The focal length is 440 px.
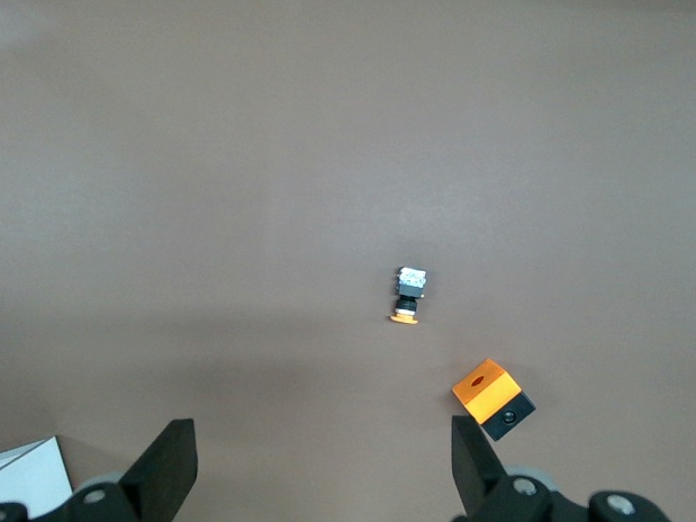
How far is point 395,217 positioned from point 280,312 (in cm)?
21.5

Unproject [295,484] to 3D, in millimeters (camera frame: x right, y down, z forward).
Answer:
(-78, 331, 639)

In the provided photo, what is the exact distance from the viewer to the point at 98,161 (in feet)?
2.059

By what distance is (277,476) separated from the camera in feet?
2.095

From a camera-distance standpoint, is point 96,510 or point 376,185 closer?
point 96,510

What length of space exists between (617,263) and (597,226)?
0.206ft

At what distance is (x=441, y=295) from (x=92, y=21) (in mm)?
635

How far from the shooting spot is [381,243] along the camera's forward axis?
2.069 ft

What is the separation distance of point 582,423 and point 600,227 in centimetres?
29.1

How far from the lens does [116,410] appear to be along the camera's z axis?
635 mm

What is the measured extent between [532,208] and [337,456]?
1.515ft

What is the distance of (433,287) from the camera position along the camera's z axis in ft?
2.073

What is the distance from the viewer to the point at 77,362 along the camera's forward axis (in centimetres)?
63.3

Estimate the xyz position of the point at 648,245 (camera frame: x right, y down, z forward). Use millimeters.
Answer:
(441, -22, 630)

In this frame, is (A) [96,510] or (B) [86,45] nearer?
(A) [96,510]

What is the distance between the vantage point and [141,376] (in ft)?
2.080

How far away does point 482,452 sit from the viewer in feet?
0.389

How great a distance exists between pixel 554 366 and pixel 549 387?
3.3 centimetres

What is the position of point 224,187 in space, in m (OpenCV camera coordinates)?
(-0.178, -0.106, 0.629)

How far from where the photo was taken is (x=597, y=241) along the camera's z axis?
0.630 meters
